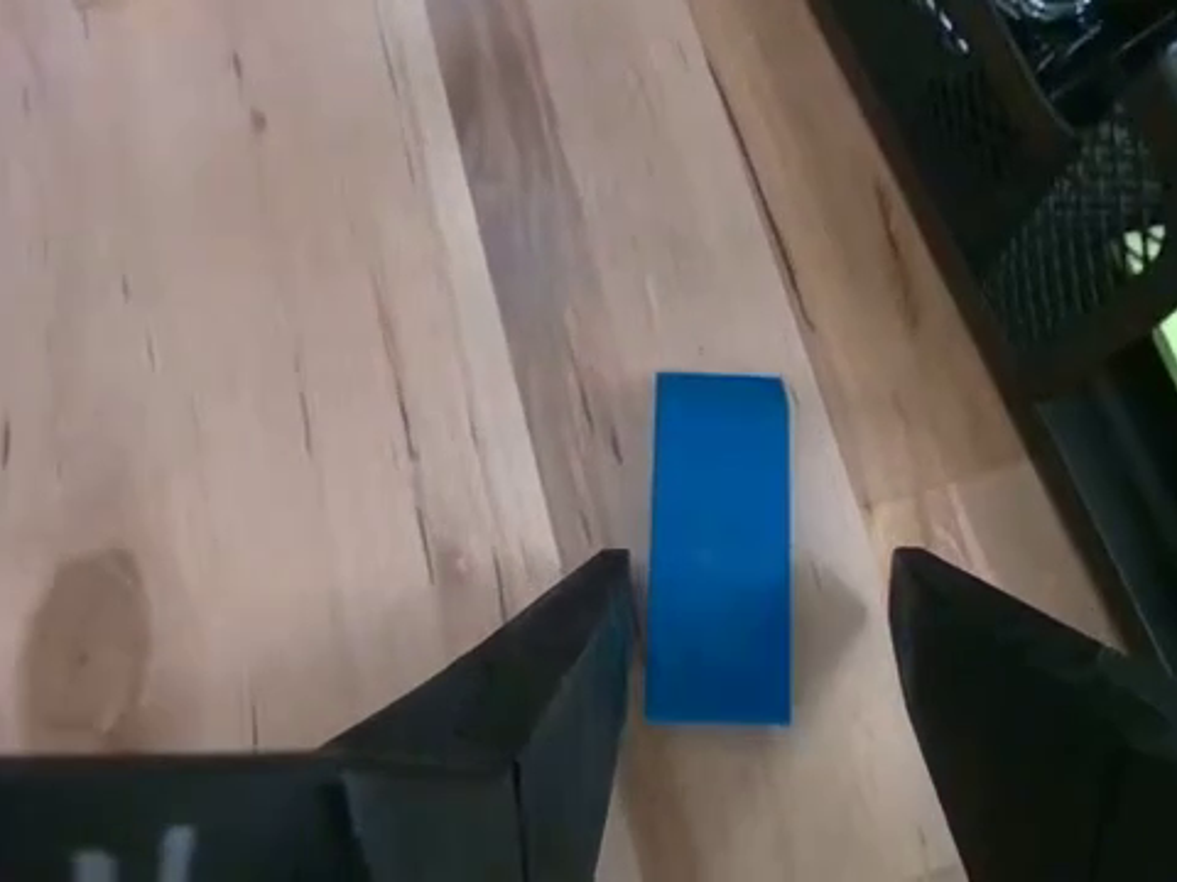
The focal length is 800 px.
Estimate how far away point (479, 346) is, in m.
0.12
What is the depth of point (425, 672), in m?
0.11
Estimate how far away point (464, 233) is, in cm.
12.7
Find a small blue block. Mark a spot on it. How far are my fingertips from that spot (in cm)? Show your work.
Where the fingertips would meet: pixel (771, 581), depth ≈ 10.9 cm
Small blue block: pixel (719, 545), depth ≈ 10.6 cm
Ahead = object depth - fingertip depth = 10.6 - 10.9 = -0.3 cm
Right of the fingertips ≈ -0.7 cm
Down from the fingertips ≈ -0.5 cm
Total distance = √(ahead² + right² + down²) = √((-0.3)² + (-0.7)² + (-0.5)²) = 0.9 cm
